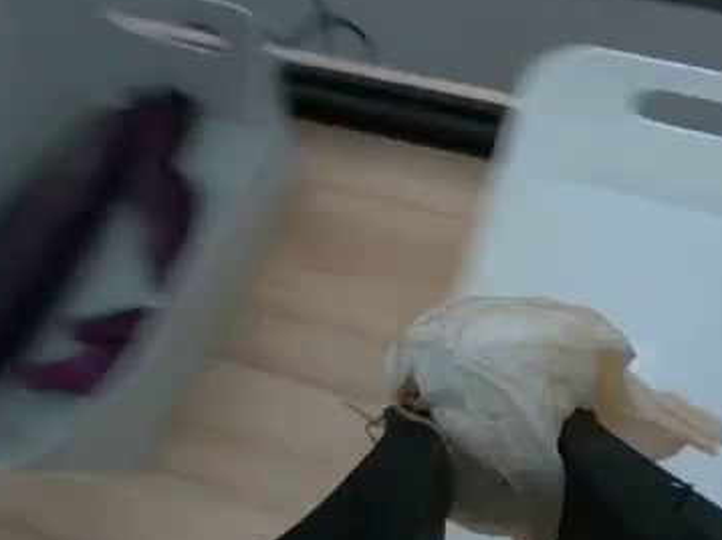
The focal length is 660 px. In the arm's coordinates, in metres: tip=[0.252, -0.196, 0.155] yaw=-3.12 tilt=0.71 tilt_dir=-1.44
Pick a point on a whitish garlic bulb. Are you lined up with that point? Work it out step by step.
Whitish garlic bulb: at (515, 408)
Where the gripper would land if it went straight down: (499, 433)
Gap right in the image ~ 0.002 m
Gap up in the image ~ 0.001 m
Image right, in the arm's axes = (cos(yaw), sin(yaw)) = (cos(-3.12), sin(-3.12)) = (-1.000, -0.022)
Image up, in the arm's axes = (-sin(yaw), cos(yaw)) = (0.022, -1.000)
Move = gap right * image right + gap up * image up = 0.002 * (-1.000, -0.022) + 0.001 * (0.022, -1.000) = (-0.002, -0.001) m
Goal = tip + move = (0.252, -0.196) + (-0.002, -0.001) = (0.250, -0.197) m
Distance to move = sqrt((-0.002)**2 + (-0.001)**2) = 0.002 m
Lined up (within 0.02 m)? 0.002 < 0.02, so yes
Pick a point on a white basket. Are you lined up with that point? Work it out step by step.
White basket: at (702, 256)
Where the gripper would land if it went straight down: (499, 433)
Gap right in the image ~ 0.092 m
Gap up in the image ~ 0.107 m
Image right, in the arm's axes = (cos(yaw), sin(yaw)) = (cos(-3.12), sin(-3.12)) = (-1.000, -0.022)
Image up, in the arm's axes = (-sin(yaw), cos(yaw)) = (0.022, -1.000)
Move = gap right * image right + gap up * image up = 0.092 * (-1.000, -0.022) + 0.107 * (0.022, -1.000) = (-0.090, -0.109) m
Goal = tip + move = (0.252, -0.196) + (-0.090, -0.109) = (0.162, -0.305) m
Distance to move = sqrt((-0.090)**2 + (-0.109)**2) = 0.141 m
Lined up (within 0.02 m)? 0.141 >= 0.02, so no
